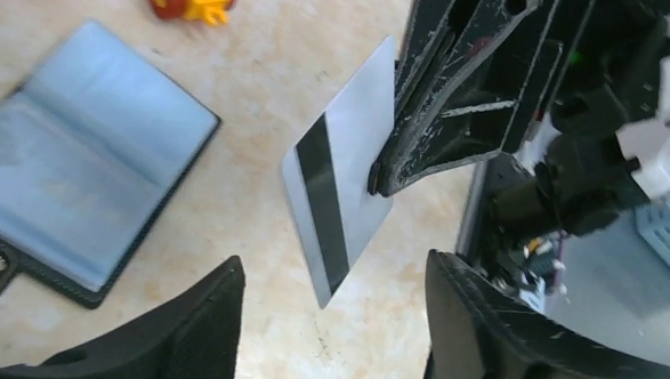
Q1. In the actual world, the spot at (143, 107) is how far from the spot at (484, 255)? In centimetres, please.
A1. 33.3

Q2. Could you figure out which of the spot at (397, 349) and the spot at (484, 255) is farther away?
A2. spot at (484, 255)

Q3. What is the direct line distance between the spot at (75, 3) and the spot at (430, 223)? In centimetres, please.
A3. 33.0

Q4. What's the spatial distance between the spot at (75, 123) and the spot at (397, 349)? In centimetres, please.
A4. 27.1

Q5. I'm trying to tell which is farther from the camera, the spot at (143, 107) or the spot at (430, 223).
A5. spot at (430, 223)

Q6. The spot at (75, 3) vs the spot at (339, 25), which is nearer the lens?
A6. spot at (75, 3)

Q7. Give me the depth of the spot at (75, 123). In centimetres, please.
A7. 28.2

